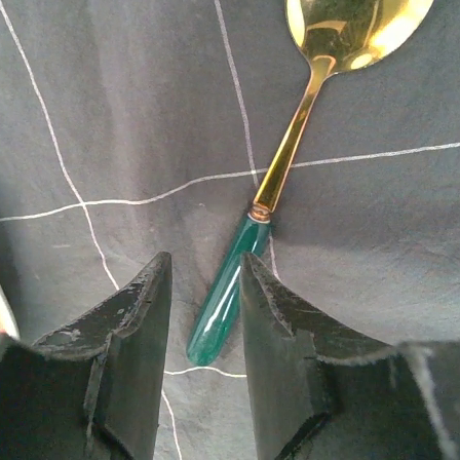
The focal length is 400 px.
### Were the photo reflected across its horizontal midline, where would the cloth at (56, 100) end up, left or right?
left

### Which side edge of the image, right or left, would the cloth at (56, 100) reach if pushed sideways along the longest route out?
right

